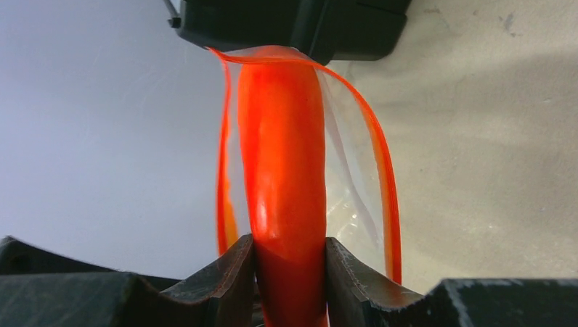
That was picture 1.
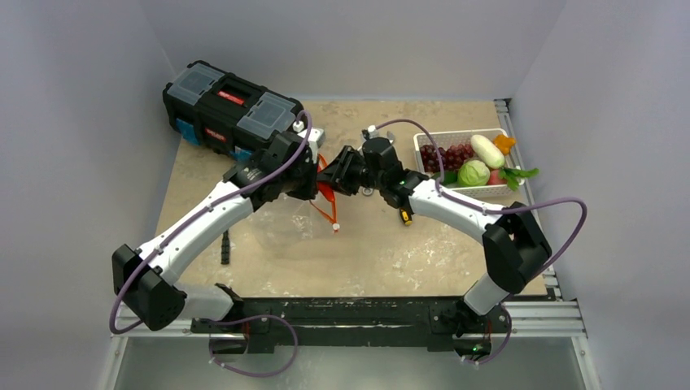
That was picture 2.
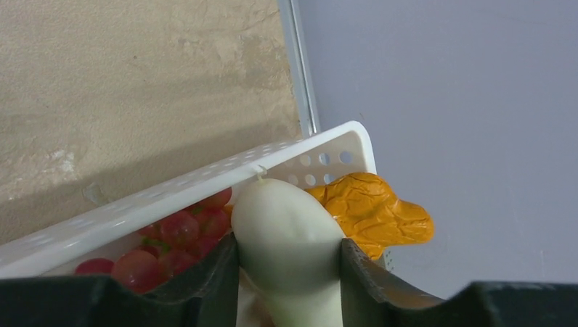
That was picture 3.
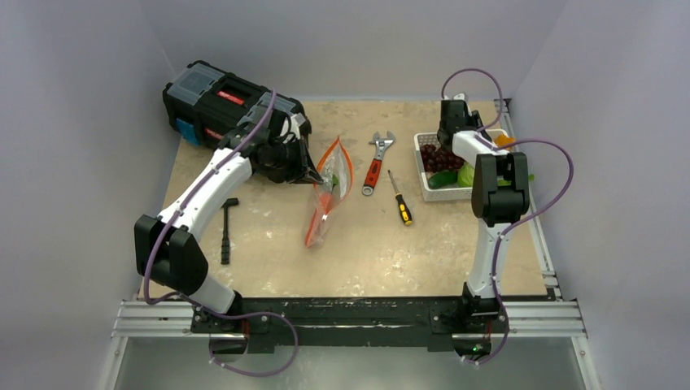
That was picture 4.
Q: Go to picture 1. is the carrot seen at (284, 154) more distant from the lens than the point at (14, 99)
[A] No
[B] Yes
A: [A]
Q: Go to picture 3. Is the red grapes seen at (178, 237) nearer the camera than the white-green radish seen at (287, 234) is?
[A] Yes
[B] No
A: [B]
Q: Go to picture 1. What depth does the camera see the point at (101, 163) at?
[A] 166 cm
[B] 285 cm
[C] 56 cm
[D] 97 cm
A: [C]
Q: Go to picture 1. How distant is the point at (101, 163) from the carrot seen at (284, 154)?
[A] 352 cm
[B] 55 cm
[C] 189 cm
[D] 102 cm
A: [B]
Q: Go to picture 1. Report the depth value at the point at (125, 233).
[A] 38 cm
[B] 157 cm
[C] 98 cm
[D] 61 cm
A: [D]
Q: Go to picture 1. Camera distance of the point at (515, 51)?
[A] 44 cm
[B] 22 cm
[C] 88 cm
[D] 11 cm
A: [B]
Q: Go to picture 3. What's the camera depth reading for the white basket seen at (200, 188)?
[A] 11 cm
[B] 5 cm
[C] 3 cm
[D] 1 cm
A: [A]
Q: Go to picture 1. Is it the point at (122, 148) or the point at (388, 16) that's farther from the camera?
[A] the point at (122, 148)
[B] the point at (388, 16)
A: [A]
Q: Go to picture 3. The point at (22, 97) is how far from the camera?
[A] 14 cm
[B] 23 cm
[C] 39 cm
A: [A]
